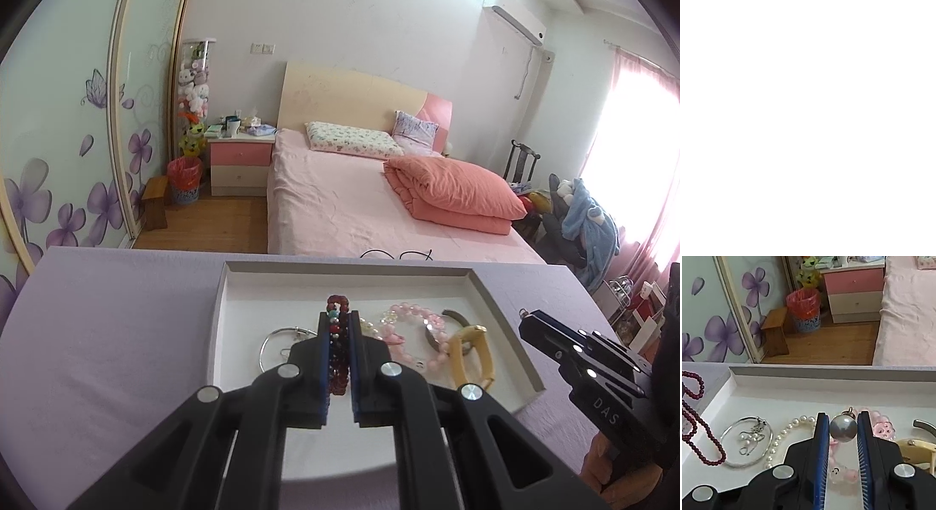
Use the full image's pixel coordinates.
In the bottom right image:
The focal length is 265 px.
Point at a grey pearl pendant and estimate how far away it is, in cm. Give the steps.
Position in the image: (843, 428)
Edges: (841, 413), (845, 442)
Size in the image = √((845 − 841)² + (442 − 413)²) = 29 px
Physical size ≈ 1.4 cm
Depth = focal length × physical size ÷ size in the image = 265 × 1.4 ÷ 29 = 12.8 cm
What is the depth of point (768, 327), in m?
1.75
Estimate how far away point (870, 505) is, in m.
0.07
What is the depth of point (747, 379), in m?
0.35
